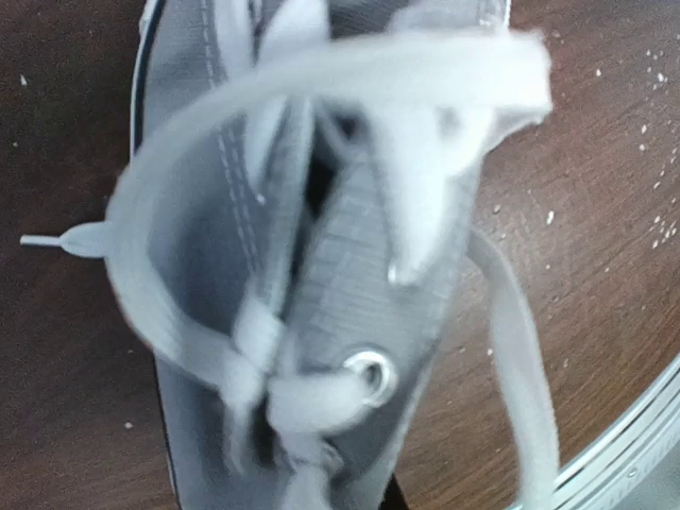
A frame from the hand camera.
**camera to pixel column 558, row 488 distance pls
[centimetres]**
17cm

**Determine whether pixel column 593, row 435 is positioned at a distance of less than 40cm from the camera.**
yes

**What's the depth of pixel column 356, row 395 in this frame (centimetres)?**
5cm

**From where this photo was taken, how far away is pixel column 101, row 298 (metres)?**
0.09m

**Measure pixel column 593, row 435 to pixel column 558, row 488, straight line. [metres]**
0.04m

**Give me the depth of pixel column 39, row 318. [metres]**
0.09m

